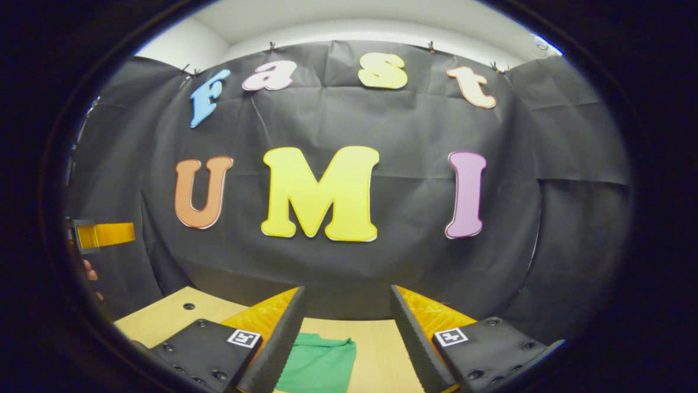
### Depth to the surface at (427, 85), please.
Approximately 54.7 centimeters

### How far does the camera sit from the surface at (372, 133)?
Approximately 54.5 centimeters

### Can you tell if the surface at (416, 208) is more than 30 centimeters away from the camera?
Yes

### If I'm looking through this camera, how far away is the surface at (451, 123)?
Approximately 53.4 centimeters

